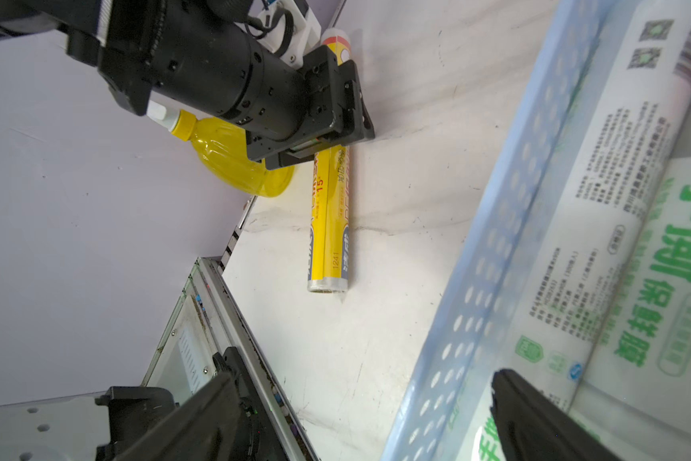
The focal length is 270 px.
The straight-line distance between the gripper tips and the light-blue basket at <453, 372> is 7.6 cm.
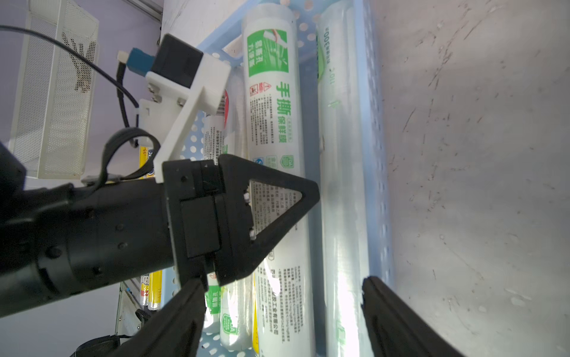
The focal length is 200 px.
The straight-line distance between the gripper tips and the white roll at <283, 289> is 7.1 cm.
